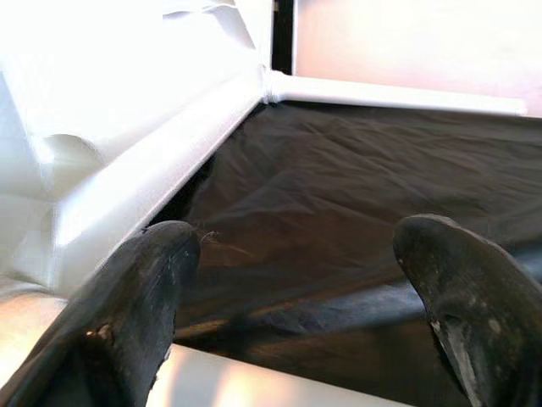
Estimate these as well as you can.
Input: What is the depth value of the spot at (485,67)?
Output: I'd say 19.0 in.
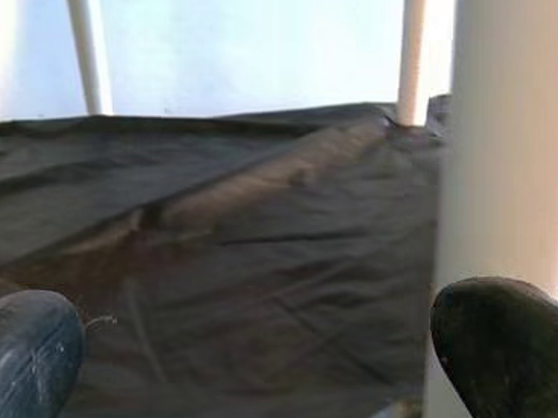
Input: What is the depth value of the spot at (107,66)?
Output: I'd say 26.0 in.
